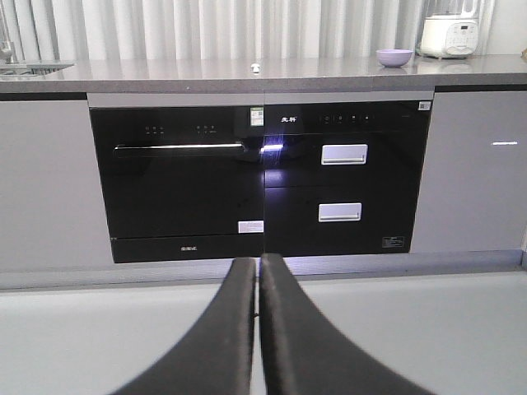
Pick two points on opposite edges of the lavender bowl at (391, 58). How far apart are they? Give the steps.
True size ≈ 11.2 cm
Edges: (377, 58), (409, 58)
Size in the image = 409 - 377 = 32 px
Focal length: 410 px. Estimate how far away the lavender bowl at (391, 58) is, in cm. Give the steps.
Distance from the camera = focal length · true size / size in the image = 410 · 11.2 / 32 = 143.5 cm
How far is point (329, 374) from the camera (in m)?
0.064
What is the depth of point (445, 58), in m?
1.780
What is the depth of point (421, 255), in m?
1.670
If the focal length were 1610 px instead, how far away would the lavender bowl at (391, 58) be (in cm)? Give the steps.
Distance from the camera = focal length · true size / size in the image = 1610 · 11.2 / 32 = 563.5 cm
